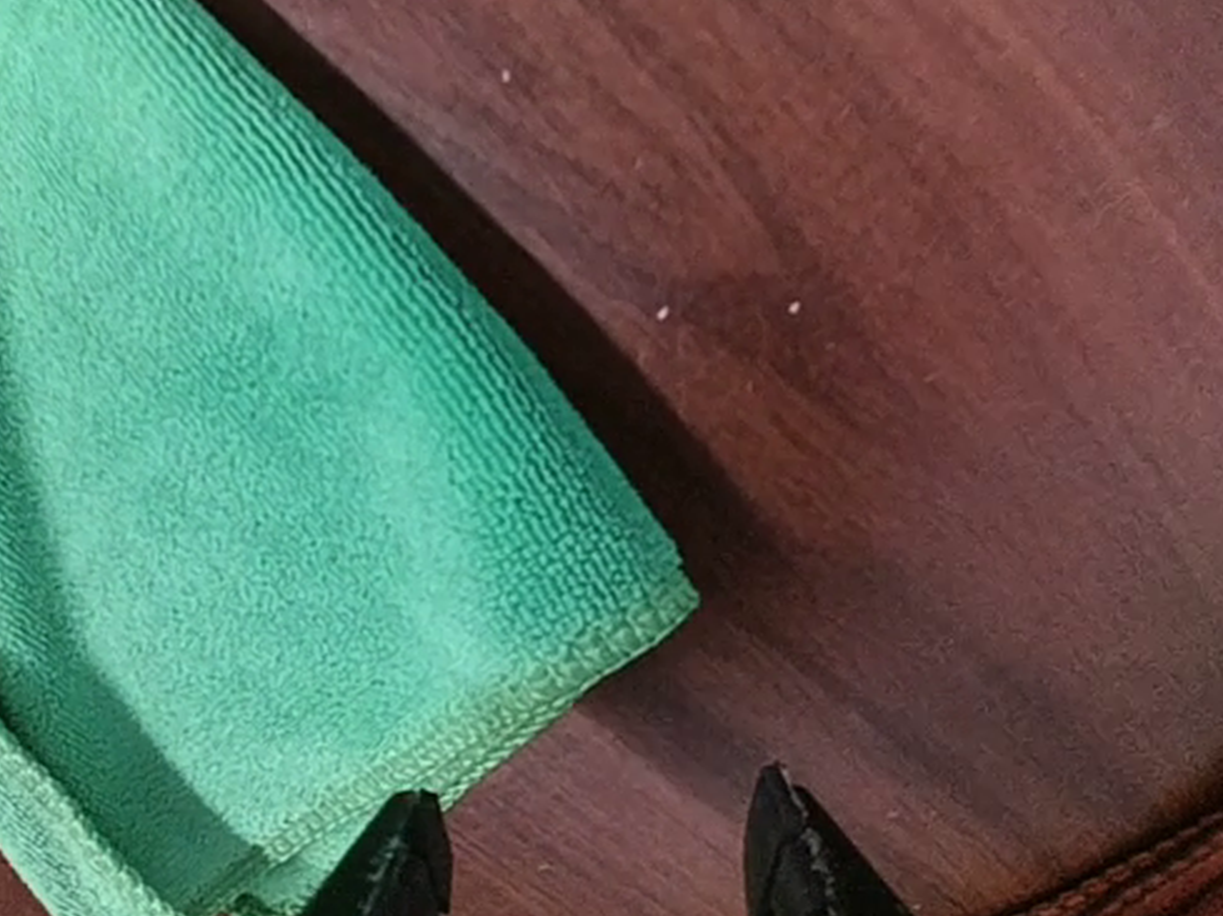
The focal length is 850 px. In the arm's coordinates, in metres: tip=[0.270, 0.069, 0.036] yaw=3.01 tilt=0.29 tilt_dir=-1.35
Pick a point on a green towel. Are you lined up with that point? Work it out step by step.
Green towel: at (241, 544)
Where the gripper would land: (617, 719)
Error right in the picture ≈ -0.055 m
Error up in the picture ≈ 0.027 m
Picture right, in the arm's axes = (cos(yaw), sin(yaw)) = (cos(3.01), sin(3.01)) = (-0.991, 0.131)
Picture up, in the arm's axes = (-sin(yaw), cos(yaw)) = (-0.131, -0.991)
Move = error right · picture right + error up · picture up = -0.055 · (-0.991, 0.131) + 0.027 · (-0.131, -0.991) = (0.051, -0.034) m
Goal = tip + move = (0.270, 0.069) + (0.051, -0.034) = (0.321, 0.035) m
Length of the move = √(0.051² + (-0.034)²) = 0.061 m
Lined up (within 0.02 m)? 0.061 ≥ 0.02, so no
